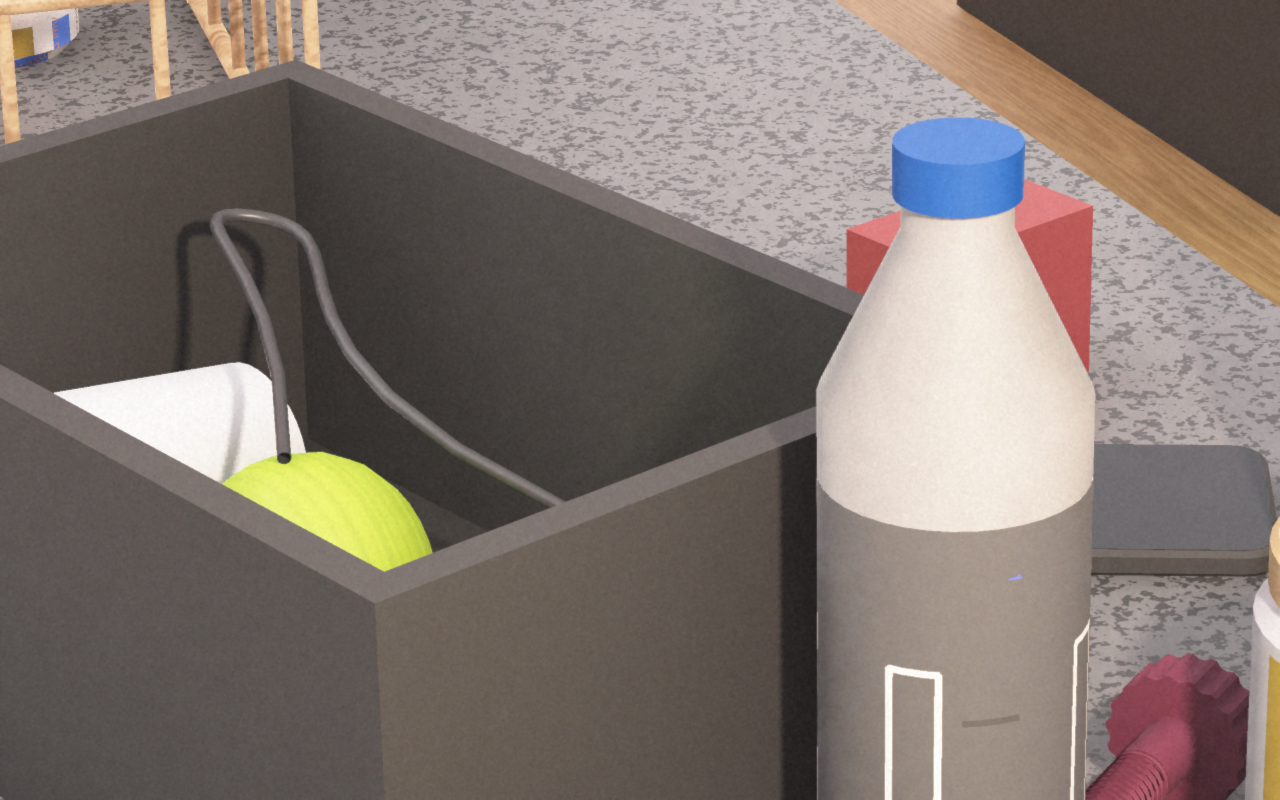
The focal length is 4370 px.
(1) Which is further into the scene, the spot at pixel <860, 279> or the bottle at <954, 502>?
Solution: The spot at pixel <860, 279>.
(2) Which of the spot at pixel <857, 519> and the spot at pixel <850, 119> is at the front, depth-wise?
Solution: The spot at pixel <857, 519>.
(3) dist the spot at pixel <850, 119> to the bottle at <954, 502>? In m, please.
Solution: 0.61 m.
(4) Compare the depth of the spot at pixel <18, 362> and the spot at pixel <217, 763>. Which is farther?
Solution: The spot at pixel <18, 362>.
